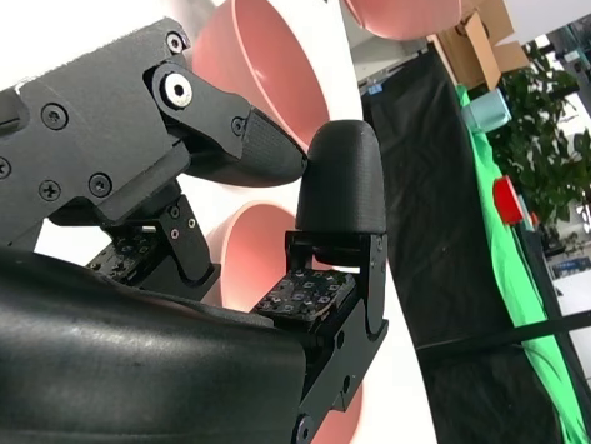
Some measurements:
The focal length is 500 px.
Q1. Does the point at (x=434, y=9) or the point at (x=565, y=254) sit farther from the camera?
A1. the point at (x=565, y=254)

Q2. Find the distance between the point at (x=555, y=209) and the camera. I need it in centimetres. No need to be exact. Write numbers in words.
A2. three hundred seventy-three centimetres

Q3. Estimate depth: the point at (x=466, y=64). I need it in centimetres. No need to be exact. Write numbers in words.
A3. two hundred seven centimetres

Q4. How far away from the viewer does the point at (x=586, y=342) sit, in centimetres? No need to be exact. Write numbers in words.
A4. one hundred sixty-six centimetres

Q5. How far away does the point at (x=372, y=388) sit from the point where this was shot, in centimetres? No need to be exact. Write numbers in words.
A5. forty-three centimetres

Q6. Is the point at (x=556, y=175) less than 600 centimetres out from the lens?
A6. yes

